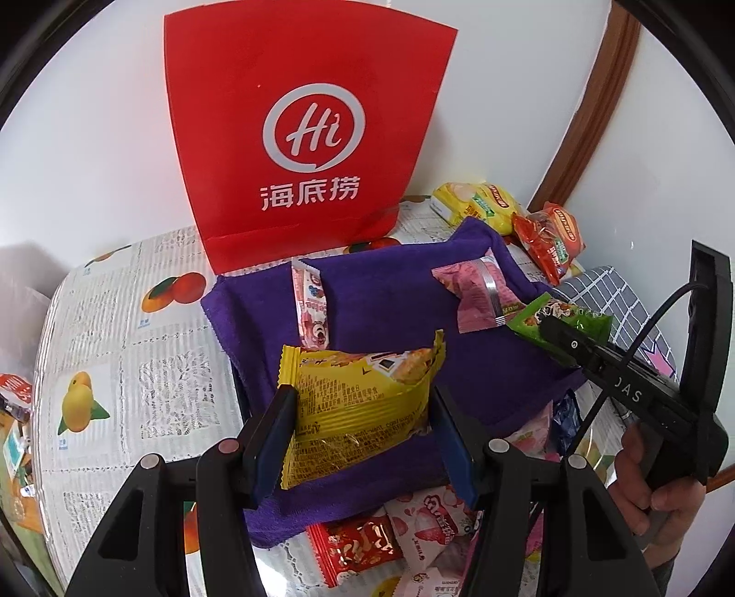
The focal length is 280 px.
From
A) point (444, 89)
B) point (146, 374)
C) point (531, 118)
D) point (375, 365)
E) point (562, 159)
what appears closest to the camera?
point (375, 365)

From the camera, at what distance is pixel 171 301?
251mm

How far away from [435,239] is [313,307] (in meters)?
0.220

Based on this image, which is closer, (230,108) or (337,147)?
(230,108)

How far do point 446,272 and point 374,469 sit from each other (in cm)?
21.1

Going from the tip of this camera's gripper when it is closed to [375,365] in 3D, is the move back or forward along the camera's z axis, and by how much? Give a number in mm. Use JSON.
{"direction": "back", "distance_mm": 34}

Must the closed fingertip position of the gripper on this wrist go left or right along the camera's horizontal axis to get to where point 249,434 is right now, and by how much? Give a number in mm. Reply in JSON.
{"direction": "left", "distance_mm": 34}

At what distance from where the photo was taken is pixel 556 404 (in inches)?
8.60

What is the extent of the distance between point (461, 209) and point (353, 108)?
24.0 centimetres

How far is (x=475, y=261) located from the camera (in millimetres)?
272

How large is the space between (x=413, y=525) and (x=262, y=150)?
30.1 cm

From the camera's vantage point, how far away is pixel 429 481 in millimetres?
163

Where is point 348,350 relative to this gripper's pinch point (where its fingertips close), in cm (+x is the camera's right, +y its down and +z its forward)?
(-1.2, -0.8, 11.5)

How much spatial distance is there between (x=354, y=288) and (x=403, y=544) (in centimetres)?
23.2

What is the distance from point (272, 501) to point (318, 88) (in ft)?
0.923

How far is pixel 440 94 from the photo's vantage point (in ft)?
0.951

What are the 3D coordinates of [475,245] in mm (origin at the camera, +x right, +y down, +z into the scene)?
(139, -90, 321)

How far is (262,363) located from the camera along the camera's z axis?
22.2cm

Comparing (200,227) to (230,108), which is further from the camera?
(200,227)

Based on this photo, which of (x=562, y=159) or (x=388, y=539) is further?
(x=562, y=159)

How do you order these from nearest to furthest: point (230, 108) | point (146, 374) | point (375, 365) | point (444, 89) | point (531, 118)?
point (375, 365) < point (230, 108) < point (146, 374) < point (444, 89) < point (531, 118)

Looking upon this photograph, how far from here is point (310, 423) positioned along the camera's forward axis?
3.74 inches

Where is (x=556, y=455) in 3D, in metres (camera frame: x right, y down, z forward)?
(0.191, 0.133, 0.204)

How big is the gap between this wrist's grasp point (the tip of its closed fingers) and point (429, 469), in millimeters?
87

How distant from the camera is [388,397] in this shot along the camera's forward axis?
0.089 metres

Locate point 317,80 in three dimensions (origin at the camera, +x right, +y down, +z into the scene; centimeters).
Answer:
(-3.3, -17.2, 14.8)

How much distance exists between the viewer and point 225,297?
0.725 ft
